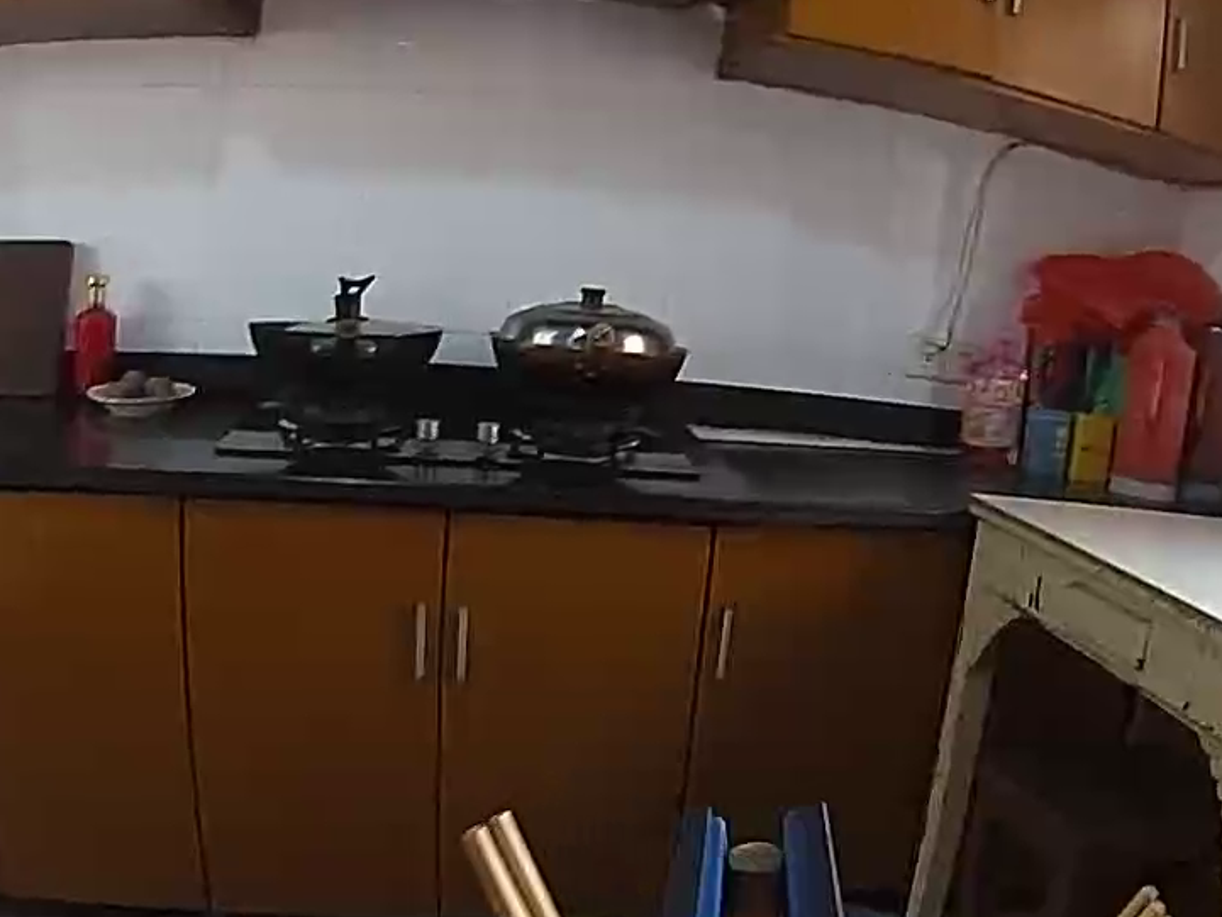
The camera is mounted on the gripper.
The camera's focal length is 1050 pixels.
Roughly how long would you say the pot located at (587, 343) is? No need to be exact.
Approx. 29 cm.

